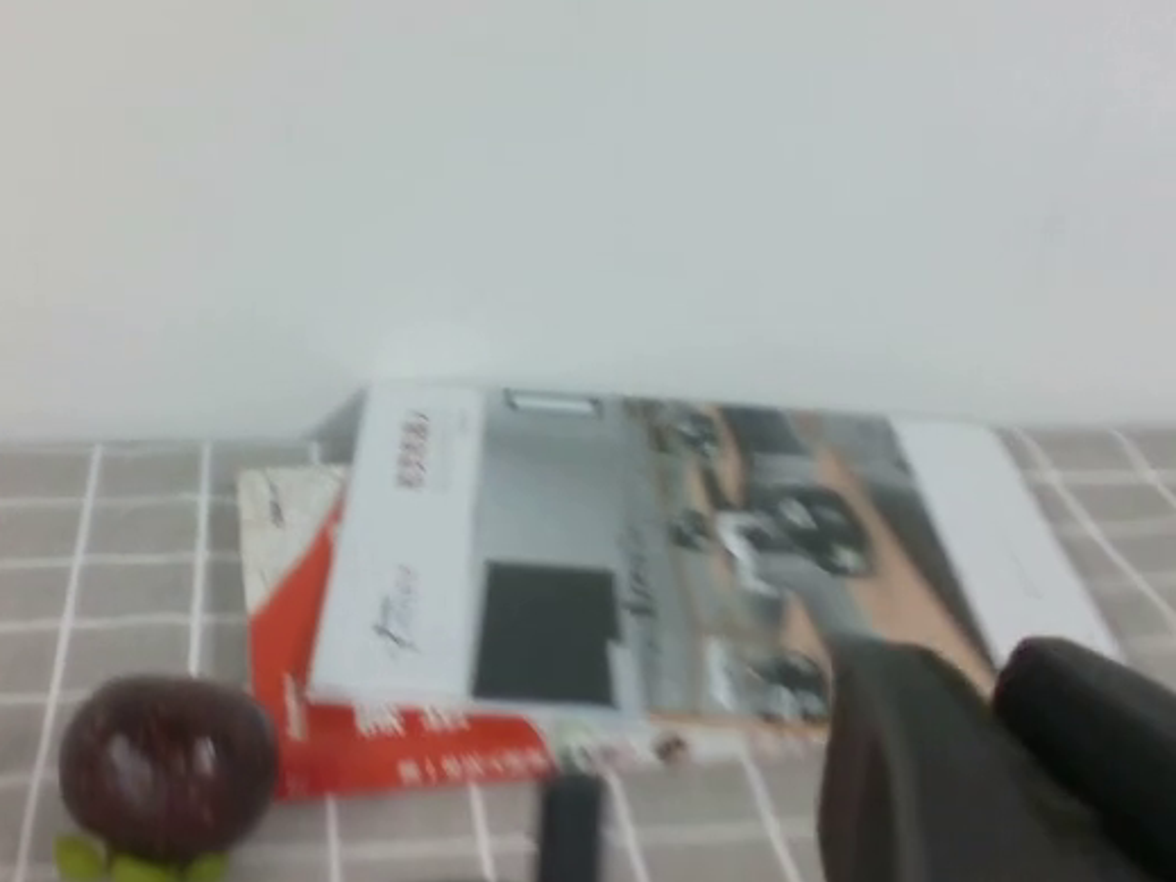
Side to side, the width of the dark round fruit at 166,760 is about 6.7 cm.
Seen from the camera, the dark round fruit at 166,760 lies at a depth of 41.8 cm.
